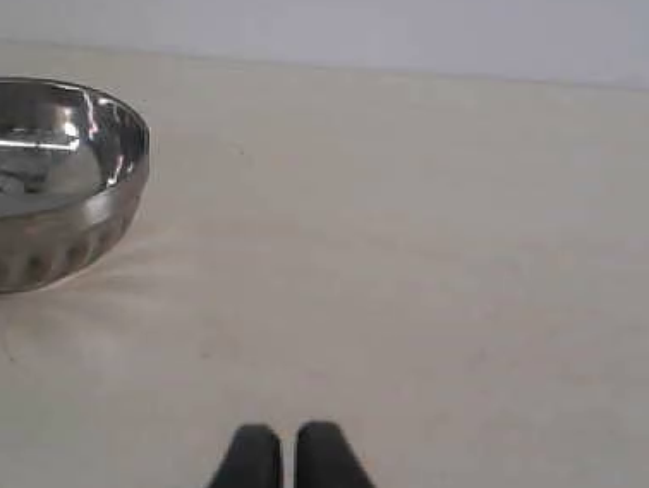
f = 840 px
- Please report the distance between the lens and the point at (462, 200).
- Roughly 52.7 cm.
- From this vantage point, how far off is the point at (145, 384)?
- Roughly 36.5 cm.
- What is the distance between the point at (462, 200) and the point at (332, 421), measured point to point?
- Roughly 21.4 cm.
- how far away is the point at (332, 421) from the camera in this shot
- Roughly 35.9 cm.
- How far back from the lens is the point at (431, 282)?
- Roughly 45.1 cm.
